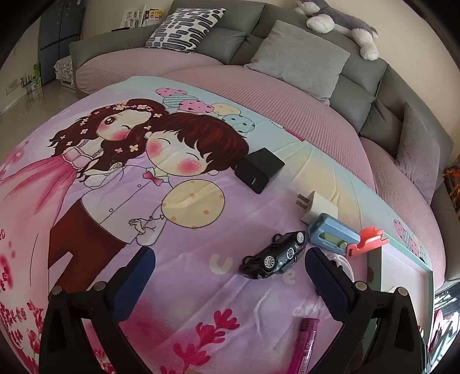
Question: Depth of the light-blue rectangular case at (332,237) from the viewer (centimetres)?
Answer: 17.3 cm

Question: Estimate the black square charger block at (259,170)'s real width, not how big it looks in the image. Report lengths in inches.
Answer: 1.6 in

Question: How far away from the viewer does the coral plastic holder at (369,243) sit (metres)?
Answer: 0.165 m

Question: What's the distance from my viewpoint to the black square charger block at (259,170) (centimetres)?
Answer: 19.0 cm

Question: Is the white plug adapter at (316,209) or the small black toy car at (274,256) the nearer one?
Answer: the small black toy car

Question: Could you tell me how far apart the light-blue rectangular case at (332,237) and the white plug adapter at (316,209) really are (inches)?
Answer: 1.5 in

